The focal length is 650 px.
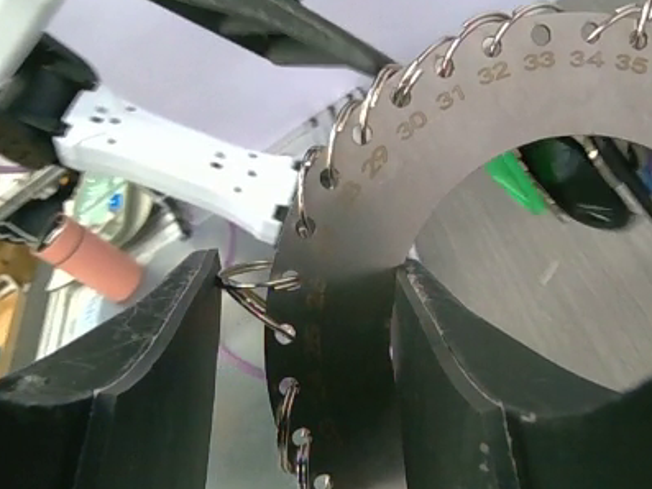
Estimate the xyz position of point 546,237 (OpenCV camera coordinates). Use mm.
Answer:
(185, -7, 544)

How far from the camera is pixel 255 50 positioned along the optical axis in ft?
0.769

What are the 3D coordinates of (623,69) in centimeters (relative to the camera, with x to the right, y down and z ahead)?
(6.2, -3.7, 13.2)

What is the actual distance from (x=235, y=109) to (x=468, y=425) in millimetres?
802

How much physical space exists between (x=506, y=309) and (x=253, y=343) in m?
0.280

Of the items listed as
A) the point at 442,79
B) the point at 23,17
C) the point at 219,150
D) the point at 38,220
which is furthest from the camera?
the point at 38,220

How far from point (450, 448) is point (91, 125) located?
1.623 ft

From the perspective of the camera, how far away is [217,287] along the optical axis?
12.5 cm

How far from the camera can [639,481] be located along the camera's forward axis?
1.53 inches

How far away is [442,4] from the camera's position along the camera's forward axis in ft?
2.488

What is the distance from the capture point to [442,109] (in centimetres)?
13.1

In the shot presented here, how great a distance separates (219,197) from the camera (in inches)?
20.40

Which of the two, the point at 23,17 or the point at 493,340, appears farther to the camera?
the point at 23,17

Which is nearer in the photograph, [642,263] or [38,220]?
[642,263]

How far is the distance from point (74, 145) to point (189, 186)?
0.096m

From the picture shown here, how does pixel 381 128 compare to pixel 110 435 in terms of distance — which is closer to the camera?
pixel 110 435

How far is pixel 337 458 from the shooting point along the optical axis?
0.137m

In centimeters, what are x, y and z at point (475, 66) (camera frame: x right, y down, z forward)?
(3.1, -3.7, 13.0)

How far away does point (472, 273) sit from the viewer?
57.0cm

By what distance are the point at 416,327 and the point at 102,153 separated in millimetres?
461

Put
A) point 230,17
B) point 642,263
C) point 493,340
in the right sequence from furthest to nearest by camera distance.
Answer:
point 642,263 > point 230,17 > point 493,340

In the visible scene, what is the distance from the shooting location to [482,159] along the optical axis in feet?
0.438

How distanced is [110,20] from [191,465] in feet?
2.355
